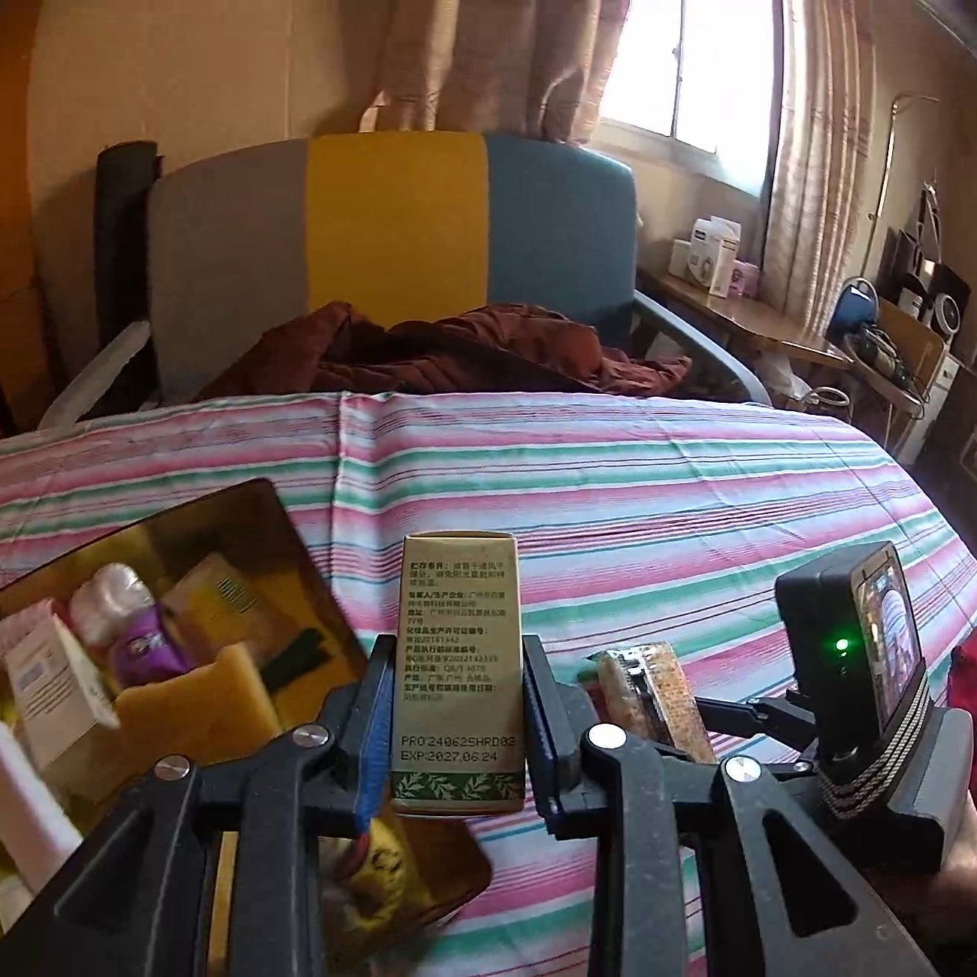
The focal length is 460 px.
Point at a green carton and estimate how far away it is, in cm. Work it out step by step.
Pixel: (458, 667)
Edge pixels: (395, 673), (522, 674)
Apparent size = √((522 - 395)² + (674 - 673)²) = 127 px
Real size ≈ 2.9 cm
Distance from the camera = focal length × real size / apparent size = 460 × 2.9 / 127 = 10.5 cm
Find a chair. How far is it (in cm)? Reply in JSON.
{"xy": [392, 249], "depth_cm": 82.2}
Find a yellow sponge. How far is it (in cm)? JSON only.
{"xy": [195, 706], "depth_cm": 17.1}
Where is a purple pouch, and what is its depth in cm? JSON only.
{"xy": [143, 646], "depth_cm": 21.7}
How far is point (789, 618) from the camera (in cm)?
11.3
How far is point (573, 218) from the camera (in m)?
0.846
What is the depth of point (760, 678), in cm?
25.8
